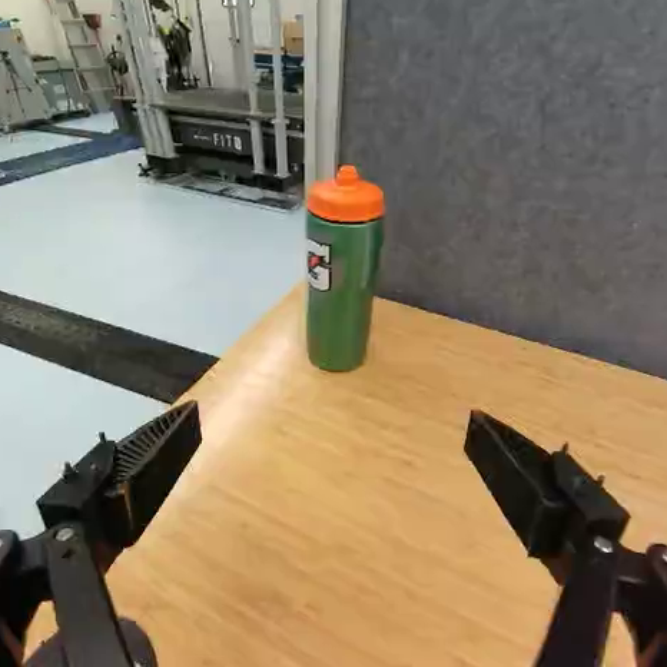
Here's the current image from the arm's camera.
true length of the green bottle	22.4 cm
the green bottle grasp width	6.9 cm
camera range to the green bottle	33.7 cm
